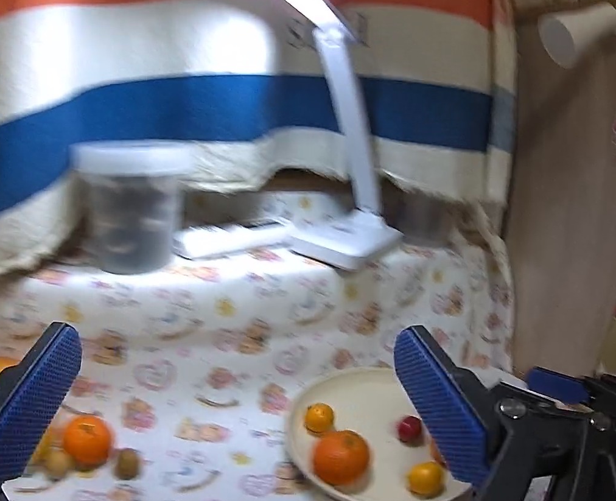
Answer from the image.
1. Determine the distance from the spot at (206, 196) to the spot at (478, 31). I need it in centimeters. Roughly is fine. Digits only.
36
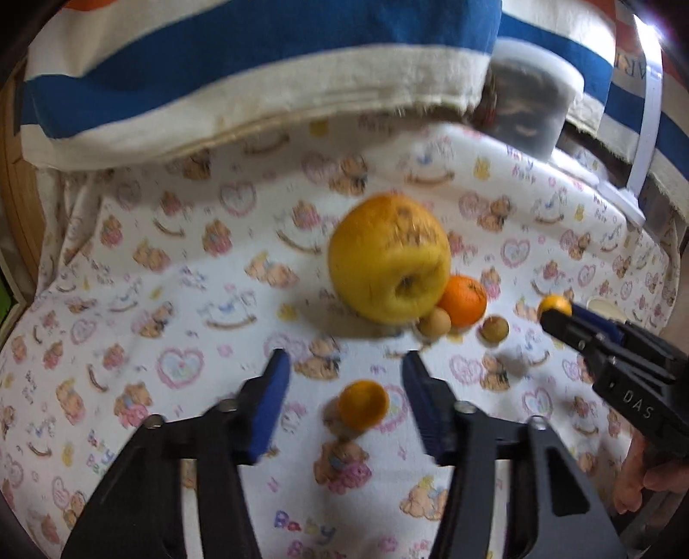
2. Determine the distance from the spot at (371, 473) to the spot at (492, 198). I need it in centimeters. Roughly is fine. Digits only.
22
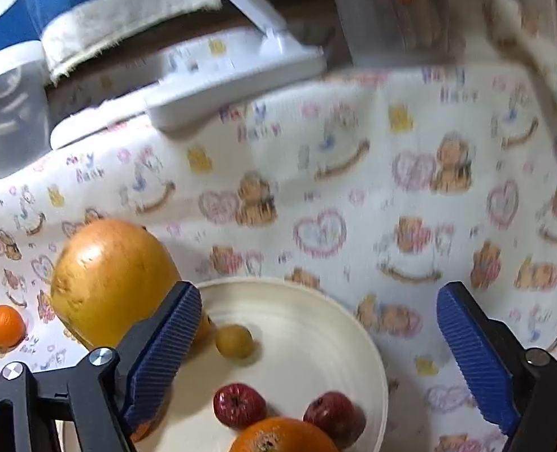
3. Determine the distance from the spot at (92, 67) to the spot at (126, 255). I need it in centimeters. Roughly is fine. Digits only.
26
